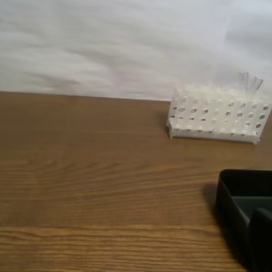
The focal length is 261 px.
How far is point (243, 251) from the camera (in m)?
0.289
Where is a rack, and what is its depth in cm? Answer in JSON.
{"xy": [219, 116], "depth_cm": 48.6}
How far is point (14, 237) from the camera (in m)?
0.285
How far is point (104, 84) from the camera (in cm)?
62.4
